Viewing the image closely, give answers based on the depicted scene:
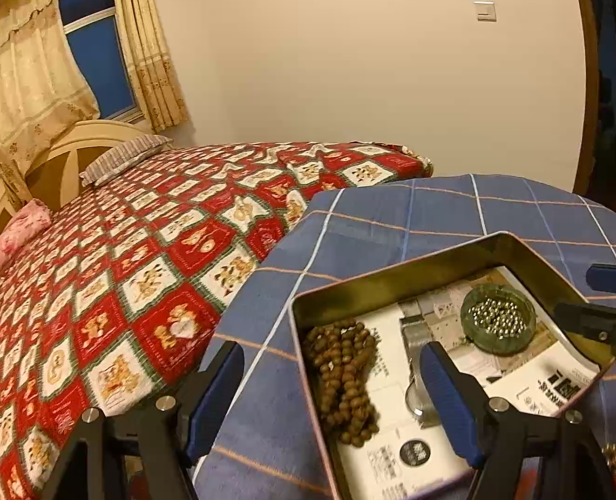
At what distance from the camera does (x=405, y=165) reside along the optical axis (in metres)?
0.51

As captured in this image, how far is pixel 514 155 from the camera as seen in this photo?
101.1cm

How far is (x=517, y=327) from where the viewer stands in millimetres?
161

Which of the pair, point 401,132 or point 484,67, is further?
point 401,132

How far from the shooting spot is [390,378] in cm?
17.8

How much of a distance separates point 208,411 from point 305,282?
0.652 feet

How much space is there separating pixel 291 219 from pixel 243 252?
80 millimetres

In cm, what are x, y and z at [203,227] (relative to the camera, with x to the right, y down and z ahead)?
(-15.9, -3.6, 41.4)

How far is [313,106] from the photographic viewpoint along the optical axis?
1.64 metres

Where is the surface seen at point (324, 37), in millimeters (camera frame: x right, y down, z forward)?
(65, -1199, 1281)

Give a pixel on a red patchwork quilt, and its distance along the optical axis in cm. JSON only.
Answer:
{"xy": [142, 284], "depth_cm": 33.5}

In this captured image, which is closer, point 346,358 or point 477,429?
point 477,429

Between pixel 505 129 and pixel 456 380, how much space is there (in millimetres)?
1355

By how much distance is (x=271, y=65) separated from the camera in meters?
1.63

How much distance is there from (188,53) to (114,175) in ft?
3.89

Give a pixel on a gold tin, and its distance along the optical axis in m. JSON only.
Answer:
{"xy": [421, 270], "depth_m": 0.213}

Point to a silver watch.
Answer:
(416,368)

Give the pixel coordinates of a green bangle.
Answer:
[498,319]

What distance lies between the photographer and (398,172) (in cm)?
48.1

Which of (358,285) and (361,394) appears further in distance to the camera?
(358,285)

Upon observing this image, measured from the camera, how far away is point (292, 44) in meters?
1.44
